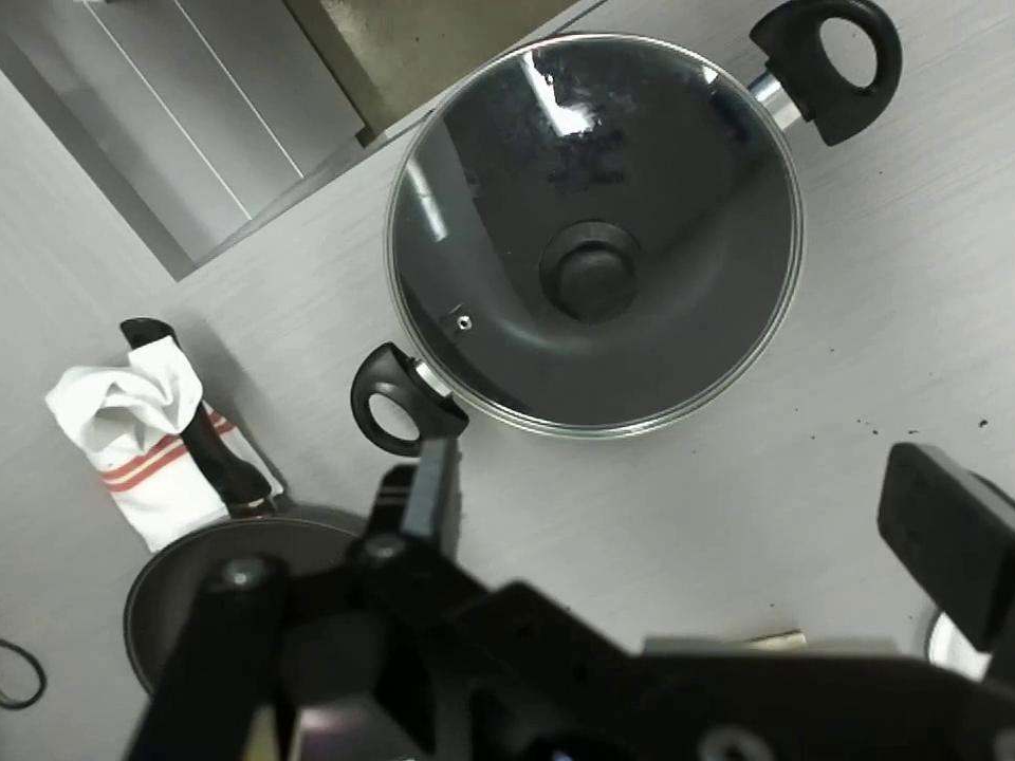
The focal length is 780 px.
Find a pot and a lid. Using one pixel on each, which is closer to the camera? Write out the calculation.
Pot: at (833, 78), depth: about 40.7 cm
Lid: at (500, 223), depth: about 47.1 cm
Compare the depths: 40.7 < 47.1
Closer to the camera: pot
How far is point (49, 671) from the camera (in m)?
0.819
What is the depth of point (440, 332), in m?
0.512
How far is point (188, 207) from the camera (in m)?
0.721
